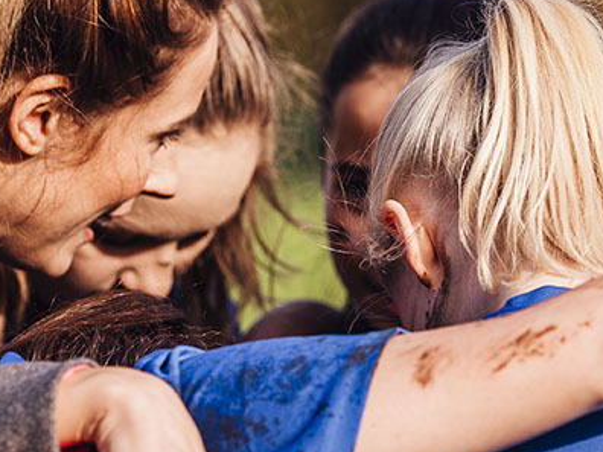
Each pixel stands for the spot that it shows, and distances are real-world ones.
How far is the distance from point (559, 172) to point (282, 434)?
2.22 ft

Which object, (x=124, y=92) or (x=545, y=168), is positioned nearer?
(x=545, y=168)

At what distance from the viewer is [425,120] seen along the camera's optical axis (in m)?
2.59

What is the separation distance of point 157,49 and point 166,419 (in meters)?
1.74

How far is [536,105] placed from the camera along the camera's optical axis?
246 cm

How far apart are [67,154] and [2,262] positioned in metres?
0.50

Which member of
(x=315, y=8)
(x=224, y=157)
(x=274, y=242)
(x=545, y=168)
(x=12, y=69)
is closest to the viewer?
(x=545, y=168)

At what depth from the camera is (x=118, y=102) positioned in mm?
3668

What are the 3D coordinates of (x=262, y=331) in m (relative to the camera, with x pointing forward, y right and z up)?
(4.33, -0.11, -0.29)

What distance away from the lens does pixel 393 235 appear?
2633 mm

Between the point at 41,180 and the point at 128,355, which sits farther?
the point at 41,180

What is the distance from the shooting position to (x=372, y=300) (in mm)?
3407

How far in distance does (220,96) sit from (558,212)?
1.96m

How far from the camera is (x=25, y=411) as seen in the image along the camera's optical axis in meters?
2.07

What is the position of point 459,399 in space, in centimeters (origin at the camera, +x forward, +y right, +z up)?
(200, 20, -23)

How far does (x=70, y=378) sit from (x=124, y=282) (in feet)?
7.45

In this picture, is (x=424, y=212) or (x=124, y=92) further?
(x=124, y=92)

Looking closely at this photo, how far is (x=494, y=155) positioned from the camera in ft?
7.98

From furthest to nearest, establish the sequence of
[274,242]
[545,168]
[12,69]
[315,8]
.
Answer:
[315,8] → [274,242] → [12,69] → [545,168]

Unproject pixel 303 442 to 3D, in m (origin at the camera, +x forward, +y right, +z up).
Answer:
(2.00, 0.00, -0.28)

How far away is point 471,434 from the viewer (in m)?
1.98

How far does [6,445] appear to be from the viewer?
6.74ft

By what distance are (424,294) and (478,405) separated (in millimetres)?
634
